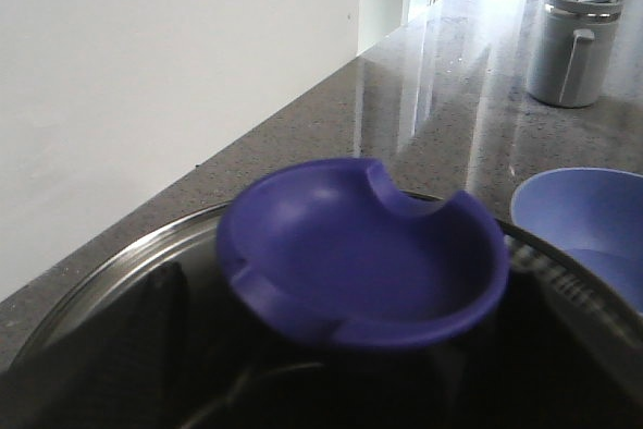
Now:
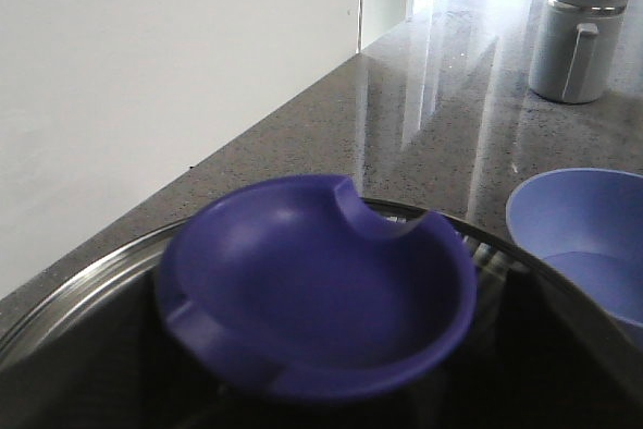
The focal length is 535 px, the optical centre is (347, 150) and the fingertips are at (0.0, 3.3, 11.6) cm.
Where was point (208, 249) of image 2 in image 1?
[257, 222]
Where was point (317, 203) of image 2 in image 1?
[351, 183]
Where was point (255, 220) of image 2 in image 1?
[296, 198]
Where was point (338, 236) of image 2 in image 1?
[373, 214]
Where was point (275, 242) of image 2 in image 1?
[317, 217]
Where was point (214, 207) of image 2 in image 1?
[258, 186]
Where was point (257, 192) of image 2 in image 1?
[295, 173]
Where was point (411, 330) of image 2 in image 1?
[448, 294]
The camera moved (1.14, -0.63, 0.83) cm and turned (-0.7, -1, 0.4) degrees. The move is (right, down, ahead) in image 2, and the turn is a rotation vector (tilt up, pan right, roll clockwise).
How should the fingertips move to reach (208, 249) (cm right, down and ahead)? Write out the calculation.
Match in image 1: (257, 222)
Lens distortion: small
Corrected for the turn = (257, 222) rotated by (0.7, 1, -0.4) degrees = (267, 216)
Disparity in x = 267 - 208 = 59 px
Pixels from centre = 267 - 347 = -80 px
Depth = (focal length * move right - pixels from centre * move ahead) / disparity = (535 * 1.14 - (-80) * 0.83) / 59 = (609.9 - (-66.4)) / 59 = 676.3 / 59 = 11.5 cm
Right of the camera = (x - centre x) * depth / focal length = (208 - 347) * 11.5 / 535 = -3.0 cm
Down from the camera = (y - centre y) * depth / focal length = (249 - 150) * 11.5 / 535 = 2.1 cm
Offset = (right, down, depth) - fingertips = (-3.0, 2.1, 11.5) - (0.0, 3.3, 11.6) = (-3.0, -1.2, -0.1) cm
If I closed now, would that point be between the fingertips? maybe
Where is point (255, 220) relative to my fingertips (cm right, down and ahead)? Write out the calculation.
Match in image 1: (296, 198)
Lens distortion: small
Corrected for the turn = (296, 198) rotated by (0.7, 1, -0.4) degrees = (306, 192)
Disparity in x = 306 - 255 = 51 px
Pixels from centre = 306 - 347 = -41 px
Depth = (focal length * move right - pixels from centre * move ahead) / disparity = (535 * 1.14 - (-41) * 0.83) / 51 = (609.9 - (-34.03)) / 51 = 643.93 / 51 = 12.6 cm
Right of the camera = (x - centre x) * depth / focal length = (255 - 347) * 12.6 / 535 = -2.2 cm
Down from the camera = (y - centre y) * depth / focal length = (220 - 150) * 12.6 / 535 = 1.6 cm
Offset = (right, down, depth) - fingertips = (-2.2, 1.6, 12.6) - (0.0, 3.3, 11.6) = (-2.2, -1.7, 1.0) cm
If I closed now, would that point be between the fingertips? no
